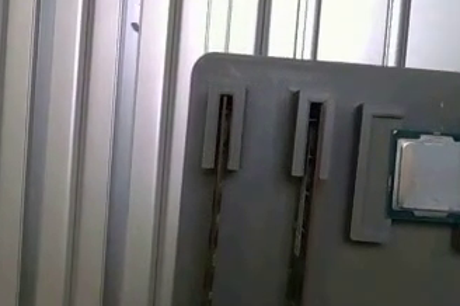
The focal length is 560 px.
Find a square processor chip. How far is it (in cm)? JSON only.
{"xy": [435, 164], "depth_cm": 22.7}
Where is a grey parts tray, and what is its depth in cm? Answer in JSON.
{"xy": [422, 303], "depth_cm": 24.2}
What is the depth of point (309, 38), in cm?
24.4
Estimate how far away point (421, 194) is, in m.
0.229
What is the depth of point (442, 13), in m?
0.241
